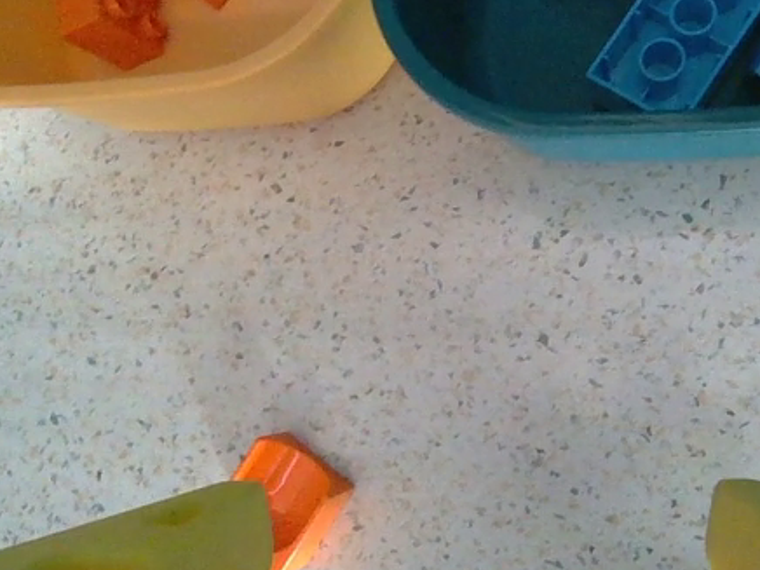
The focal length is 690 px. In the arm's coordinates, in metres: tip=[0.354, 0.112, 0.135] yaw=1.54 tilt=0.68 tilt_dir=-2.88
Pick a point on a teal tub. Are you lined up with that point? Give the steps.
Teal tub: at (684, 126)
Spot straight below the gripper: (575, 444)
Gap right in the picture ≈ 0.033 m
Gap up in the picture ≈ 0.074 m
Picture right, in the arm's axes = (cos(yaw), sin(yaw)) = (cos(1.54), sin(1.54)) = (0.031, 1.000)
Picture up, in the arm's axes = (-sin(yaw), cos(yaw)) = (-1.000, 0.031)
Move = gap right * picture right + gap up * picture up = 0.033 * (0.031, 1.000) + 0.074 * (-1.000, 0.031) = (-0.073, 0.035) m
Target = tip + move = (0.354, 0.112) + (-0.073, 0.035) = (0.281, 0.147) m
Length of the move = sqrt((-0.073)^2 + 0.035^2) = 0.081 m
Lined up (within 0.02 m)? 0.081 >= 0.02, so no
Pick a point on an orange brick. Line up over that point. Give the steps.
Orange brick: at (291, 495)
Spot straight below the gripper: (575, 444)
Gap right in the picture ≈ -0.090 m
Gap up in the picture ≈ -0.016 m
Picture right, in the arm's axes = (cos(yaw), sin(yaw)) = (cos(1.54), sin(1.54)) = (0.031, 1.000)
Picture up, in the arm's axes = (-sin(yaw), cos(yaw)) = (-1.000, 0.031)
Move = gap right * picture right + gap up * picture up = -0.090 * (0.031, 1.000) + (-0.016) * (-1.000, 0.031) = (0.013, -0.090) m
Target = tip + move = (0.354, 0.112) + (0.013, -0.090) = (0.367, 0.022) m
Length of the move = sqrt(0.013^2 + (-0.090)^2) = 0.091 m
Already lined up (within 0.02 m)? 0.091 >= 0.02, so no
